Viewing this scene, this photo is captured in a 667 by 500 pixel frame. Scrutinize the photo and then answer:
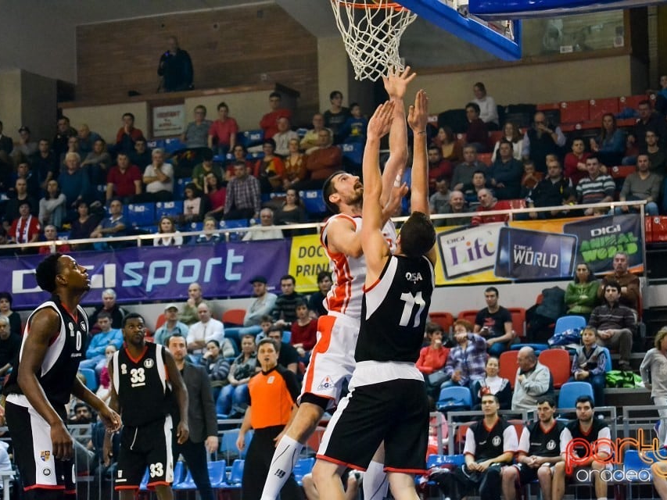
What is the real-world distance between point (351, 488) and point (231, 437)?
3903mm

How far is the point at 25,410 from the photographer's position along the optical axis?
24.1 feet

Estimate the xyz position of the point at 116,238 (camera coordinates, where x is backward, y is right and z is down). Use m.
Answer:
(-19.04, -3.54, -0.18)

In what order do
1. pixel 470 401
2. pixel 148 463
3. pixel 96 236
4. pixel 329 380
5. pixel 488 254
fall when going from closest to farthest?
pixel 329 380 → pixel 148 463 → pixel 470 401 → pixel 488 254 → pixel 96 236

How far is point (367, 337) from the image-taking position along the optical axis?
22.4ft

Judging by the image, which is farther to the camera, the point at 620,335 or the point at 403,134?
the point at 620,335

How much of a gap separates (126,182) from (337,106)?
4.24 meters

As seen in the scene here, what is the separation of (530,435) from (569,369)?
6.69ft

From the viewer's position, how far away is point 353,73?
2344 centimetres

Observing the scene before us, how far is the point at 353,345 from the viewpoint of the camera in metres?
7.62

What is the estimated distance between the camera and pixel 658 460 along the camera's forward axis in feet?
40.1

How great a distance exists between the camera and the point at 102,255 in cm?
1908

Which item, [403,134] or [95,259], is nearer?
[403,134]

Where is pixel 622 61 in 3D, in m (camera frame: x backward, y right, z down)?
(-21.66, 5.31, -3.48)

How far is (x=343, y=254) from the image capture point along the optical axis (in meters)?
7.52

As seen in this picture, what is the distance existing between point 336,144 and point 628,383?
7.94 metres

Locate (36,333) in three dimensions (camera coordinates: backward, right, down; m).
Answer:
(-7.23, -1.84, 0.51)

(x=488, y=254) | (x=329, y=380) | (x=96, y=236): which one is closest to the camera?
(x=329, y=380)

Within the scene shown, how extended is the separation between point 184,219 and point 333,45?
5.44 metres

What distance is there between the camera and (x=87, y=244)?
2026cm

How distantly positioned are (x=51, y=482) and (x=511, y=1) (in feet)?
15.1

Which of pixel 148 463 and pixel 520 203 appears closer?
pixel 148 463

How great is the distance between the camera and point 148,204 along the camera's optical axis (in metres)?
21.3
